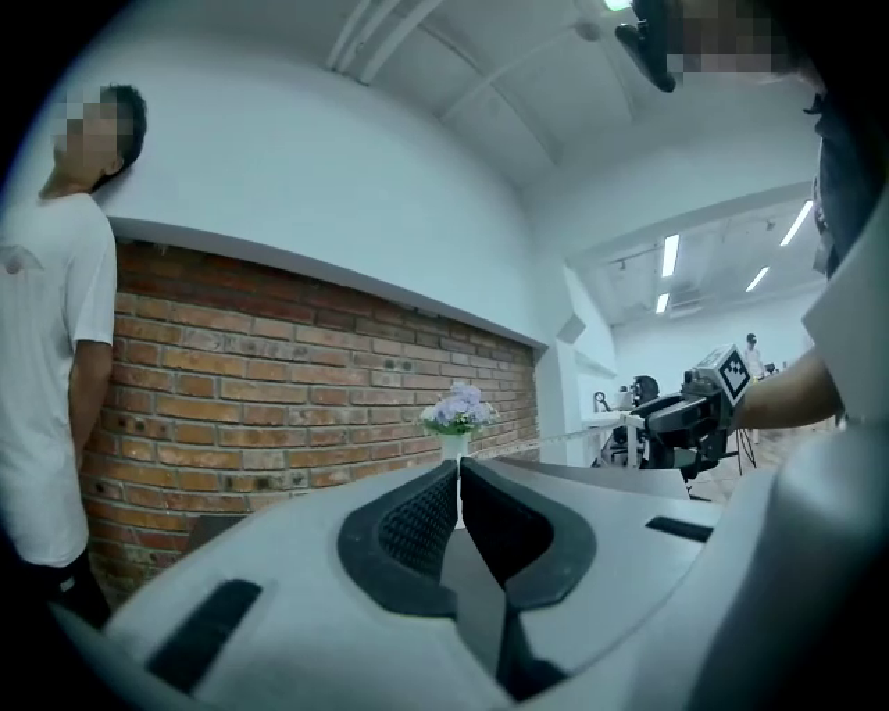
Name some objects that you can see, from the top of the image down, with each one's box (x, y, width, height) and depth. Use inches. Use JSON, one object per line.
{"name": "purple flower bouquet", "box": [421, 383, 76, 53], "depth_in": 15.8}
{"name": "white vase", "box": [438, 433, 33, 96], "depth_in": 18.6}

